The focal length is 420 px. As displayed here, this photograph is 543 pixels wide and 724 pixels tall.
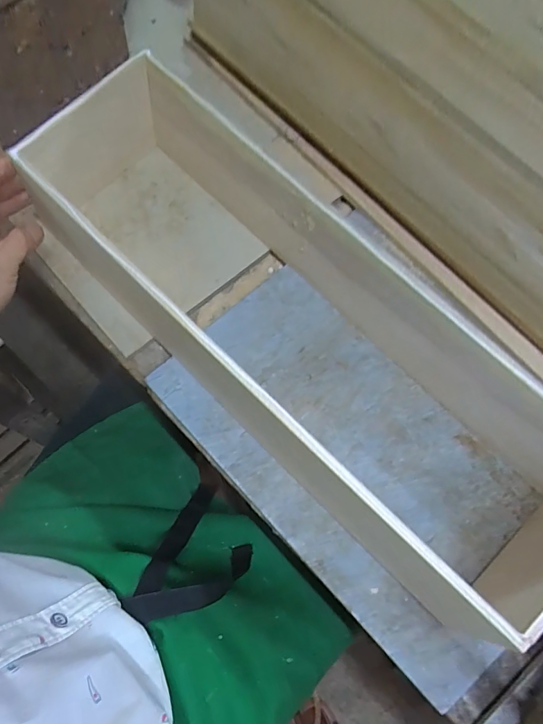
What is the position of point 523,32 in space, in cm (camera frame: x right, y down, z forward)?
(14.7, -19.2, 35.1)

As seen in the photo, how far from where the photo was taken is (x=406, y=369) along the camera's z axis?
1.489ft

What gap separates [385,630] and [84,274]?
0.45 metres

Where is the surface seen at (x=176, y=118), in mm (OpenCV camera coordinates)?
(-104, -227, 473)

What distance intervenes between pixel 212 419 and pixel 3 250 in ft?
0.79

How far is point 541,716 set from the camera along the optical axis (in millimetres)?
315

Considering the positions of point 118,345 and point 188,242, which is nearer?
point 118,345

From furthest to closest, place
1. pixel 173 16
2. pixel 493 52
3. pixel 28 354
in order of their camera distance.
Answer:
pixel 28 354 → pixel 173 16 → pixel 493 52

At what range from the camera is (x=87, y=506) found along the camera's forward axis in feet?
1.34

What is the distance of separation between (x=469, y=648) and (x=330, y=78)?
1.725ft

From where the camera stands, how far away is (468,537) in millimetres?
399

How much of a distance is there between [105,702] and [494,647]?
330 millimetres

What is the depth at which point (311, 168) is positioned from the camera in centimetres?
53.0

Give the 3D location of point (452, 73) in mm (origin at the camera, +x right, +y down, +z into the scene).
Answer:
(121, -195, 393)

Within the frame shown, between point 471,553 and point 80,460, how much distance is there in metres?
0.42

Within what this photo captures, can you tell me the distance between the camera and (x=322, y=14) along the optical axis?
441mm

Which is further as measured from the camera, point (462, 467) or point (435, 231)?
point (435, 231)

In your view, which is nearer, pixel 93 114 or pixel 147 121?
pixel 93 114

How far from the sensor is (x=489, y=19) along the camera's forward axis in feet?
1.19

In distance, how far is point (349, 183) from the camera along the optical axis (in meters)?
0.52

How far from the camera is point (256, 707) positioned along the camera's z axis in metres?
0.34

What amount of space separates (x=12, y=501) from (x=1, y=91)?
1.379 ft

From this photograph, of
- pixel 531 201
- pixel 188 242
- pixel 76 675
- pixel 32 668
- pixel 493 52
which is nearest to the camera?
pixel 32 668
